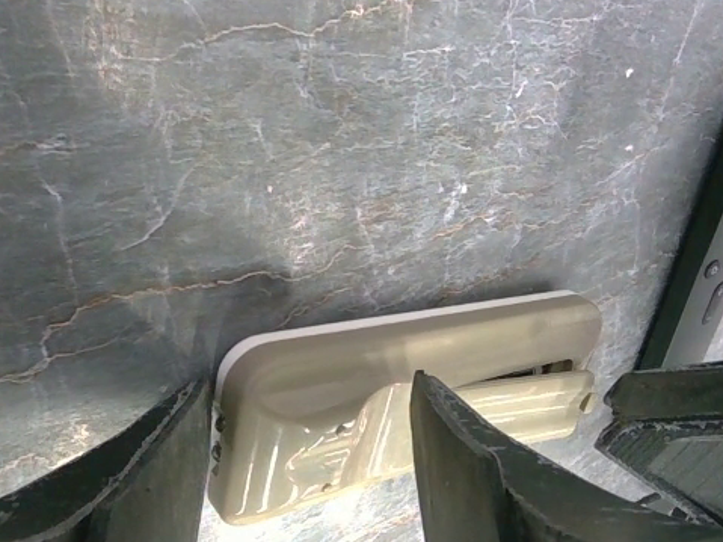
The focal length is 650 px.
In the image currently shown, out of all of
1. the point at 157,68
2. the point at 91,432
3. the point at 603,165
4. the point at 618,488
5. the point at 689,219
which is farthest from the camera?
the point at 618,488

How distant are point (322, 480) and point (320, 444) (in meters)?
0.012

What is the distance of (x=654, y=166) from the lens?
0.223 metres

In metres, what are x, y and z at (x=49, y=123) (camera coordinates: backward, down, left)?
(-0.104, -0.024, 0.051)

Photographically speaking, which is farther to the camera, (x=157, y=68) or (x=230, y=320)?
(x=230, y=320)

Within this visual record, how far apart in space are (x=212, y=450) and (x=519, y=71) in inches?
4.63

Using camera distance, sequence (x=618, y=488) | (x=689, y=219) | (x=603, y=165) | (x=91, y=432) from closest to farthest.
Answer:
(x=91, y=432) → (x=603, y=165) → (x=689, y=219) → (x=618, y=488)

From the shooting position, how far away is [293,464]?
0.147 metres

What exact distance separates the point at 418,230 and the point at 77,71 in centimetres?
9.1

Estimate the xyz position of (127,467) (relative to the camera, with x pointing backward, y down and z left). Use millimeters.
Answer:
(-89, 28, 34)

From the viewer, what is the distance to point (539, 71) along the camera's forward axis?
0.170 metres

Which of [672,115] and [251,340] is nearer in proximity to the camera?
[251,340]

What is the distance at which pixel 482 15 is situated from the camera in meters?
0.150

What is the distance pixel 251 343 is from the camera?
0.473ft

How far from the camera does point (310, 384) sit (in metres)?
0.143

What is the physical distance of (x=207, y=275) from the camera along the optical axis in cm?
13.5

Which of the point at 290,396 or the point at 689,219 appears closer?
the point at 290,396

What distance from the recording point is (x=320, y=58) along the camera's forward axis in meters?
0.130

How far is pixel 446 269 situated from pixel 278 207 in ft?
0.199

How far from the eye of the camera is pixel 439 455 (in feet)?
0.362

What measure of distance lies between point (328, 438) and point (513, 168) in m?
0.088

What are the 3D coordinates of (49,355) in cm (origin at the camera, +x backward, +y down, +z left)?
(-12.0, 1.6, 6.0)
